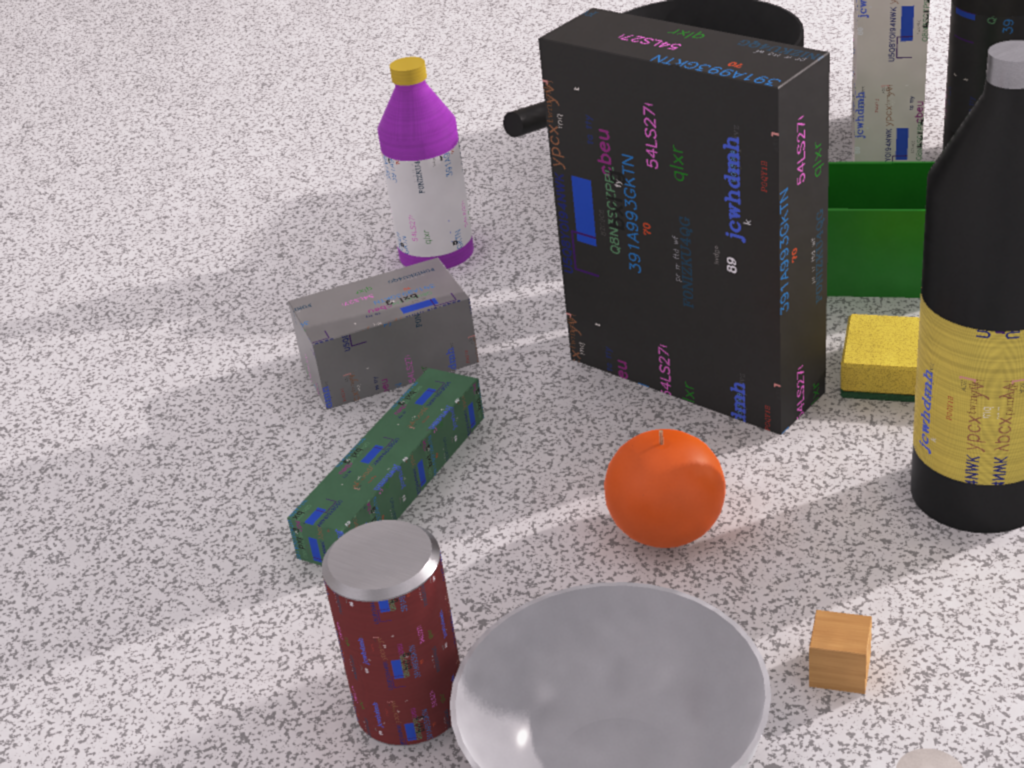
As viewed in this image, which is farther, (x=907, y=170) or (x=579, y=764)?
(x=907, y=170)

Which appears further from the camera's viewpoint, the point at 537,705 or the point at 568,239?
the point at 568,239

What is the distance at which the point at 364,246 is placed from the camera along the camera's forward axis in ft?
4.508

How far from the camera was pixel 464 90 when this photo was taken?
64.76 inches

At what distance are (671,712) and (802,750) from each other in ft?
0.250

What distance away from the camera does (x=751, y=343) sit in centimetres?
104.6

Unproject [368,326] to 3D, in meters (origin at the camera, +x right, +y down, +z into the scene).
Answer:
(-0.109, -0.044, 1.139)

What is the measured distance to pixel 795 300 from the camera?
3.367ft

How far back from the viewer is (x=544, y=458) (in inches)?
42.56

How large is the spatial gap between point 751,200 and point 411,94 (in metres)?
0.380

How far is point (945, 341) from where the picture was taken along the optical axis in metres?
0.903

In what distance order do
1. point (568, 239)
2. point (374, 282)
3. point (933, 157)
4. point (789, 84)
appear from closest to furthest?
point (789, 84)
point (568, 239)
point (374, 282)
point (933, 157)

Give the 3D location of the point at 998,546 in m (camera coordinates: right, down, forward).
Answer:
(0.310, 0.104, 0.954)

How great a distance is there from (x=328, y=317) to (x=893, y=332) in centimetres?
42.8

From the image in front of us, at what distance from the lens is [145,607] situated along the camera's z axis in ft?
3.260

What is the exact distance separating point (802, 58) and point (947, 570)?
0.337 meters

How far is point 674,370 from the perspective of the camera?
1.111 m
